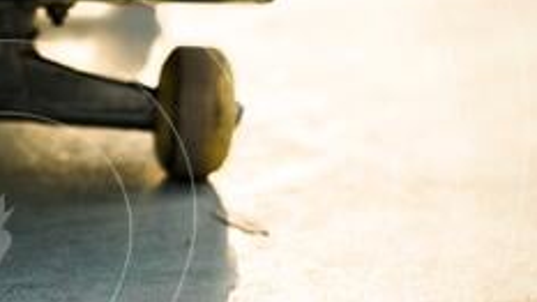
depth reading for the skateboard wheel located at x=194, y=114 (centimetres)	115.8
the skateboard observed depth (centimetres)	123.6
point x=63, y=273 distance from viewpoint (centimetres)	108.0
point x=531, y=280 depth (centimetres)	110.2
Distance (the skateboard located at x=12, y=1, the skateboard wheel located at x=194, y=114) (centimetres)	11.6
point x=187, y=287 depth (from camera) (centimetres)	107.1
